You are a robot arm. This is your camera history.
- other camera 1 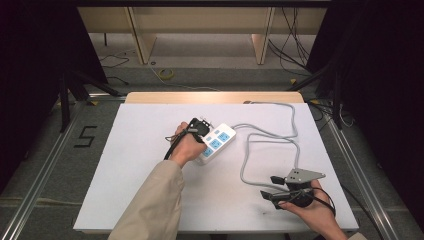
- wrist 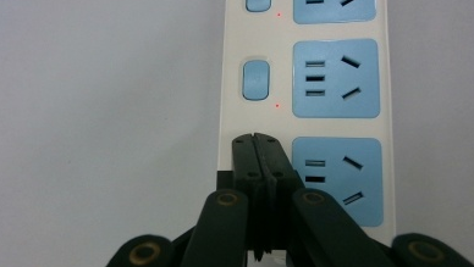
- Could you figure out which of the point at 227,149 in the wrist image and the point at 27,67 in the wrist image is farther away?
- the point at 27,67 in the wrist image
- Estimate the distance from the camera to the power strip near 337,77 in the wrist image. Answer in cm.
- 11.3 cm
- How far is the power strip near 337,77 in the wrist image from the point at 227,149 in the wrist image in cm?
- 5.6 cm
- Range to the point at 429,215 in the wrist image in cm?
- 12.6 cm
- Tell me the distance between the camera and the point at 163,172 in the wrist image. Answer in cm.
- 14.9 cm
